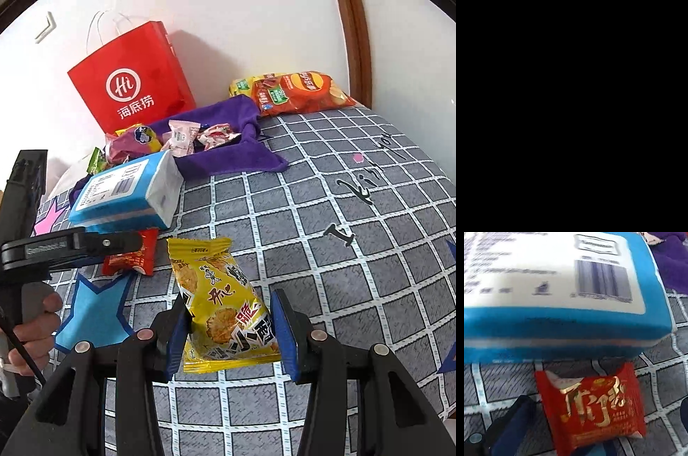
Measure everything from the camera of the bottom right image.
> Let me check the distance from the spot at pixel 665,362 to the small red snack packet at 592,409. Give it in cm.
Straight line: 8.8 centimeters.
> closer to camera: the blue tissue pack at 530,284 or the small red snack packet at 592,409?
The blue tissue pack is closest.
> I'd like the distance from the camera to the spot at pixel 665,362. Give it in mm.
Roughly 154 millimeters from the viewpoint.
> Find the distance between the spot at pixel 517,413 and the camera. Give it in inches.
3.6 inches.
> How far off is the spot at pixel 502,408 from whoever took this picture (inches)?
About 4.3 inches from the camera.
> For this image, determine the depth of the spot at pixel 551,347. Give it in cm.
The camera is 10.6 centimeters from the spot at pixel 551,347.
